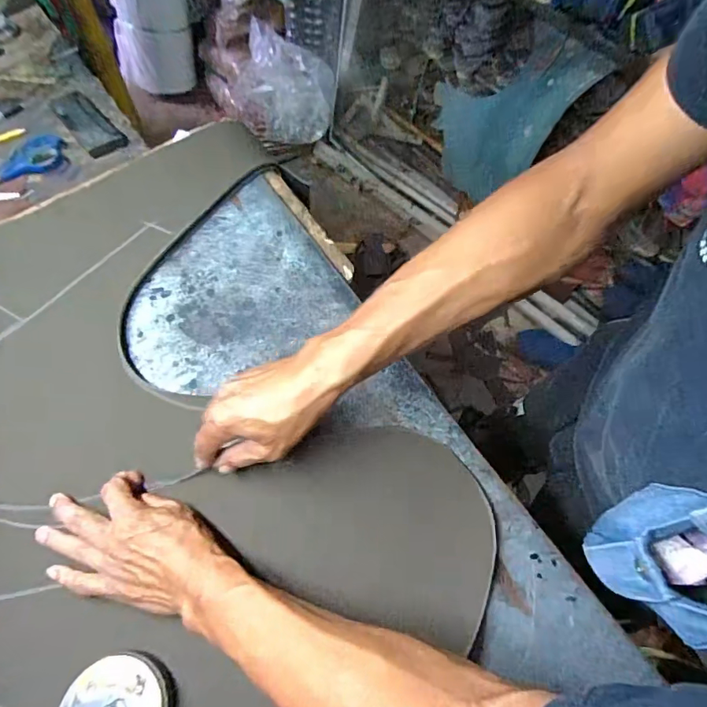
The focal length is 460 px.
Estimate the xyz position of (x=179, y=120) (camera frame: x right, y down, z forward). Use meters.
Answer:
(-0.824, -1.103, 2.177)

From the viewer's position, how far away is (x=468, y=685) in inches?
9.17

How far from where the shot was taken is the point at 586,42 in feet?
3.945

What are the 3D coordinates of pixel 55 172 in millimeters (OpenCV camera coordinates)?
(-408, -248, 631)

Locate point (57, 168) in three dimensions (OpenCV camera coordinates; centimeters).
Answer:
(-41.0, -25.6, 63.7)

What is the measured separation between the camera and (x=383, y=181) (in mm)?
1763

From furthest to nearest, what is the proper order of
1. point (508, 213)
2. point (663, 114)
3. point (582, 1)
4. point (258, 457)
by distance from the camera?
point (582, 1)
point (258, 457)
point (508, 213)
point (663, 114)

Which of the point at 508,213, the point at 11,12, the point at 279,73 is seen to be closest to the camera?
the point at 508,213

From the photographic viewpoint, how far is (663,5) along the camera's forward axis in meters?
1.059

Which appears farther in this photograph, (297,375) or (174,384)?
(174,384)

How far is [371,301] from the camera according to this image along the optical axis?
350mm

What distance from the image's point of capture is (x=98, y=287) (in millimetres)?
529

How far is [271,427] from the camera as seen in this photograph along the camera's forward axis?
0.352 meters

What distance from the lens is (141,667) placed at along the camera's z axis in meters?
0.346

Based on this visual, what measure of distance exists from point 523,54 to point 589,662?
152.8 centimetres

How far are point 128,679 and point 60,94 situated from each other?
0.797 metres

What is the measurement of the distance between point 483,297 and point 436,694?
9.55 inches

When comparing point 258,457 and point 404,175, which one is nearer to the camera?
point 258,457

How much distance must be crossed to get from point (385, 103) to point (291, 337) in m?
1.621

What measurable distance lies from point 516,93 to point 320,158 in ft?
2.412

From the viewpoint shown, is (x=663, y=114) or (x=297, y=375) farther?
(x=297, y=375)

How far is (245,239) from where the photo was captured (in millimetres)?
552

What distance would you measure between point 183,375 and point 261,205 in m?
0.232
